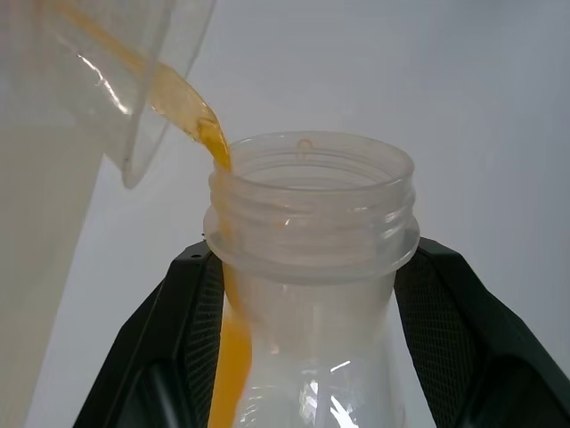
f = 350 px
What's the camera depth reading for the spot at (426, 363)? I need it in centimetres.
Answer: 7.5
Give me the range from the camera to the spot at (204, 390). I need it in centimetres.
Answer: 6.9
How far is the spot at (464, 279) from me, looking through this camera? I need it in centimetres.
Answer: 7.1
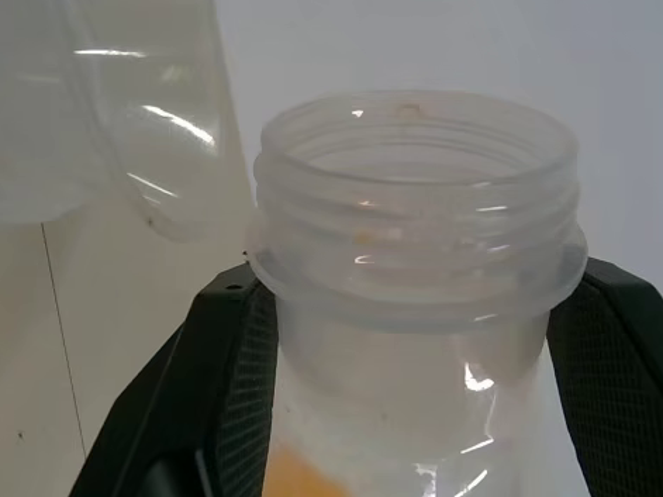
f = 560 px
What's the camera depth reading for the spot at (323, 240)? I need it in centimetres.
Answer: 8.0
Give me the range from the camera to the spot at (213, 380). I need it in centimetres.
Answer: 6.6
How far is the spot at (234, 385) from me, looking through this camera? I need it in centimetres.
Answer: 6.7
